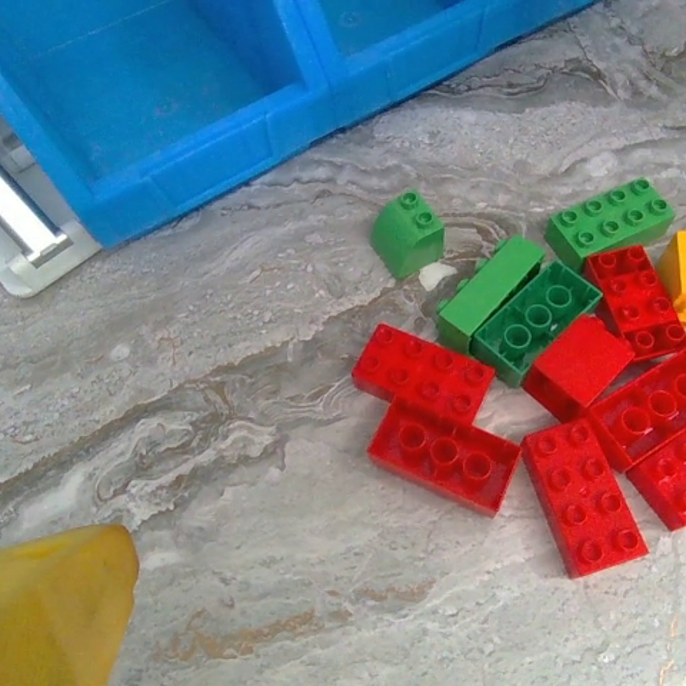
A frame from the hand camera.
> From the camera's angle, does the small green brick at (408, 232) head right if it's pushed at the larger green brick at (516, 260)? Return JSON.
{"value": "yes"}
> Facing the camera, which way do I nudge the small green brick at (408, 232) so it gets nearer the larger green brick at (516, 260), my left or right? Return JSON.
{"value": "left"}
